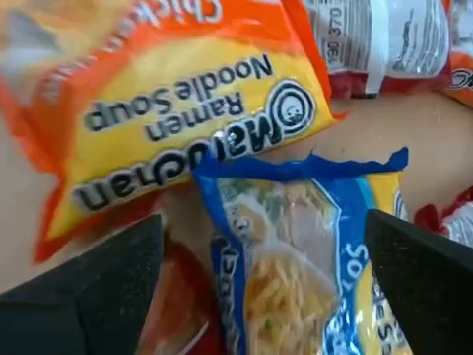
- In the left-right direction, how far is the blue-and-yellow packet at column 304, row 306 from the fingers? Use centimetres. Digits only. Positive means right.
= 1.5
